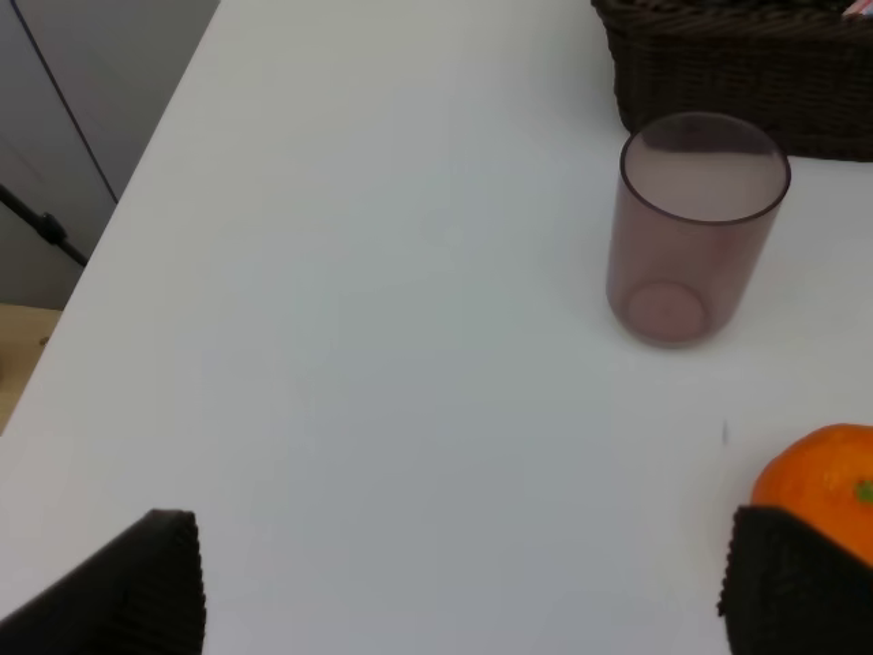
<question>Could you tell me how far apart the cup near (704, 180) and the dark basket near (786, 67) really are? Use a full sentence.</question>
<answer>The distance separating the cup near (704, 180) and the dark basket near (786, 67) is roughly 7.4 centimeters.</answer>
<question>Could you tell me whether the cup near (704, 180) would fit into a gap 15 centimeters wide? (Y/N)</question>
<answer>Y.</answer>
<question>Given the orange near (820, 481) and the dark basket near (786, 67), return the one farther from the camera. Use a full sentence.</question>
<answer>Between the dark basket near (786, 67) and the orange near (820, 481), the one that lies farther from the camera is the dark basket.</answer>
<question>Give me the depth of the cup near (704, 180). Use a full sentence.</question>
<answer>In this image, the depth of the cup near (704, 180) is roughly 36.5 centimeters.</answer>
